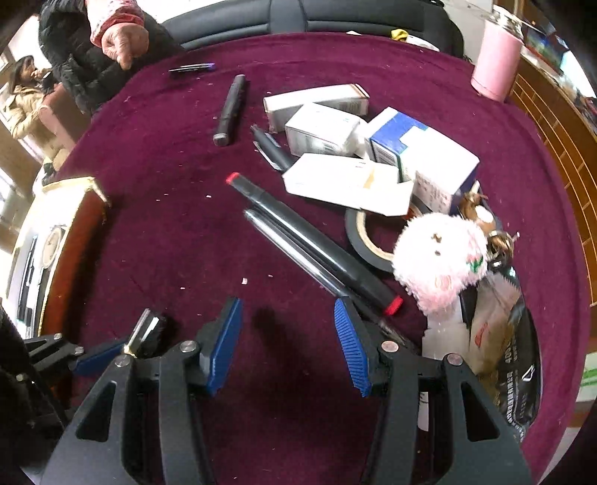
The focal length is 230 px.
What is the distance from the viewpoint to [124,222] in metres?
0.176

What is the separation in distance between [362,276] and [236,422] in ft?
0.370

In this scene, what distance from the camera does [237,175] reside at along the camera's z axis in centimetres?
15.8

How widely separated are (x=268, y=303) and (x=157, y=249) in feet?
0.323

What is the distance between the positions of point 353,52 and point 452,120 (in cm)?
20.0

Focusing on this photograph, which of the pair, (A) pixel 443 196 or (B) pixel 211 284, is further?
(B) pixel 211 284

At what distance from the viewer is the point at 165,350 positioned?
126 mm

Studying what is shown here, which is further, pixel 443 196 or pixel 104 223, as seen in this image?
pixel 104 223

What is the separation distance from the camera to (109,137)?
0.264m

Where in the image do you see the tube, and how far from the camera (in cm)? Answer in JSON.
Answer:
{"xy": [147, 332], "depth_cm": 11.6}

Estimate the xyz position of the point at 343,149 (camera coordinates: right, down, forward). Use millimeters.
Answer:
(35, -59, 130)

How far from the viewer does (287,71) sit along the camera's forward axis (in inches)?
9.55

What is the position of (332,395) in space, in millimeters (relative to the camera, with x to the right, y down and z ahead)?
(25, 82, 104)

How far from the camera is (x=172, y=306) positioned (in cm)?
13.8

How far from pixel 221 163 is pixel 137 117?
242 mm

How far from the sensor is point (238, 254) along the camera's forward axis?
5.77 inches

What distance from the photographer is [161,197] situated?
17.9 centimetres

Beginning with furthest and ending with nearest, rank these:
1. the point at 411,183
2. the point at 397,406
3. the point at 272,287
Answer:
the point at 272,287, the point at 411,183, the point at 397,406

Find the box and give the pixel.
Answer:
[80,224]
